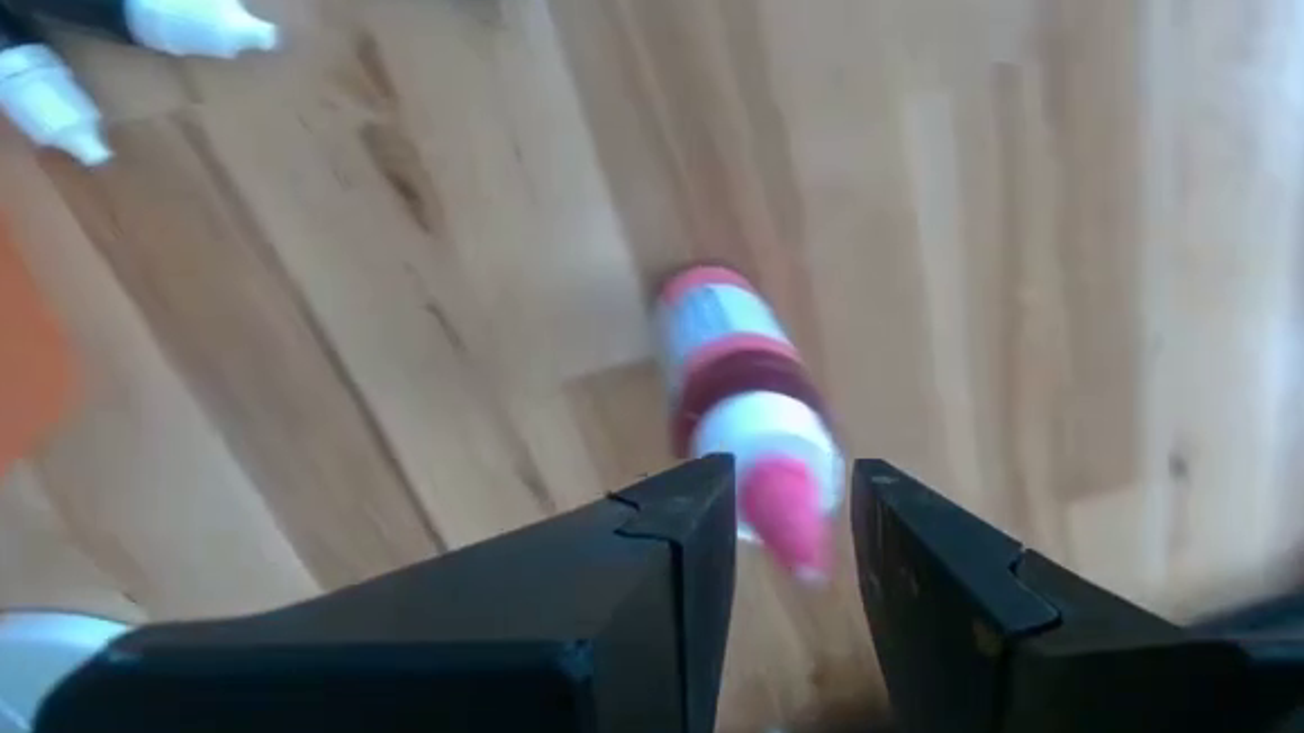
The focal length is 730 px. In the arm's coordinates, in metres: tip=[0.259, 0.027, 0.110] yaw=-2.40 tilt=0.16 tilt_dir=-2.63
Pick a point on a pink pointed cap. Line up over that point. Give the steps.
Pink pointed cap: at (781, 513)
Where the gripper would land: (755, 373)
Gap right in the image ≈ -0.001 m
Gap up in the image ≈ -0.013 m
Image right, in the arm's axes = (cos(yaw), sin(yaw)) = (cos(-2.40), sin(-2.40)) = (-0.737, -0.675)
Image up, in the arm's axes = (-sin(yaw), cos(yaw)) = (0.675, -0.737)
Move = gap right * image right + gap up * image up = -0.001 * (-0.737, -0.675) + (-0.013) * (0.675, -0.737) = (-0.008, 0.010) m
Target = tip + move = (0.259, 0.027) + (-0.008, 0.010) = (0.251, 0.037) m
Length of the move = sqrt((-0.008)^2 + 0.010^2) = 0.013 m
Lined up to begin with (within 0.02 m)? 0.013 < 0.02, so yes
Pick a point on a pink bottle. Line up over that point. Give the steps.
Pink bottle: at (747, 405)
Where the gripper would land: (755, 373)
Gap right in the image ≈ -0.003 m
Gap up in the image ≈ -0.003 m
Image right, in the arm's axes = (cos(yaw), sin(yaw)) = (cos(-2.40), sin(-2.40)) = (-0.737, -0.675)
Image up, in the arm's axes = (-sin(yaw), cos(yaw)) = (0.675, -0.737)
Move = gap right * image right + gap up * image up = -0.003 * (-0.737, -0.675) + (-0.003) * (0.675, -0.737) = (0.000, 0.004) m
Target = tip + move = (0.259, 0.027) + (0.000, 0.004) = (0.259, 0.031) m
Length of the move = sqrt(0.000^2 + 0.004^2) = 0.004 m
Lined up to begin with (within 0.02 m)? 0.004 < 0.02, so yes
